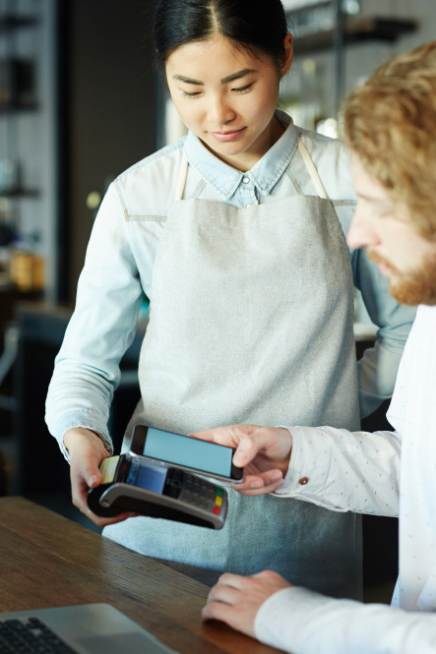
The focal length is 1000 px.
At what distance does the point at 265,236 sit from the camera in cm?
155

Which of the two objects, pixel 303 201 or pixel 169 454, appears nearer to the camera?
pixel 169 454

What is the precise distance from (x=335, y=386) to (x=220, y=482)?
0.37 meters

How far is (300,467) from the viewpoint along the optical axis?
4.50ft

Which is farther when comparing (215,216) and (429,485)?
(215,216)

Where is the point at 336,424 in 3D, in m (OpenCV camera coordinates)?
(0.19, 0.15, 1.58)

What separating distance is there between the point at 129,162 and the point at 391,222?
218 inches

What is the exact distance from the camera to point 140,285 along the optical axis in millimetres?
1662

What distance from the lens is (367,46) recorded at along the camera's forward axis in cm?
420

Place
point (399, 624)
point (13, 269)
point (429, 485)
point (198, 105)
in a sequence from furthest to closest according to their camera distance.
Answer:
1. point (13, 269)
2. point (198, 105)
3. point (429, 485)
4. point (399, 624)

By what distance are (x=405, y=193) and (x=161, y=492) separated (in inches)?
18.5

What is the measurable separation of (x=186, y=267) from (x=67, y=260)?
4.83 m

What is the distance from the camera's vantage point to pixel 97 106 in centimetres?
630

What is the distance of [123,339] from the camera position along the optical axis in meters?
1.65

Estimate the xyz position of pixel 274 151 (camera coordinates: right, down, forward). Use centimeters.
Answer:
(9, -28, 159)

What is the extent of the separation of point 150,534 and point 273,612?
0.55 metres

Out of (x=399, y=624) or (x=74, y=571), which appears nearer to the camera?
(x=399, y=624)

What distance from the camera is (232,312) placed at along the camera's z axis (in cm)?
153

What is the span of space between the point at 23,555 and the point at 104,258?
48cm

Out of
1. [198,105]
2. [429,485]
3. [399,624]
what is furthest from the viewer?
[198,105]

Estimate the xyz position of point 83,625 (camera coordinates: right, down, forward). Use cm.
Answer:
(-15, 33, 112)

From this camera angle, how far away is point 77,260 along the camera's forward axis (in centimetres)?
625

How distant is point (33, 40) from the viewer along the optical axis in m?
6.48
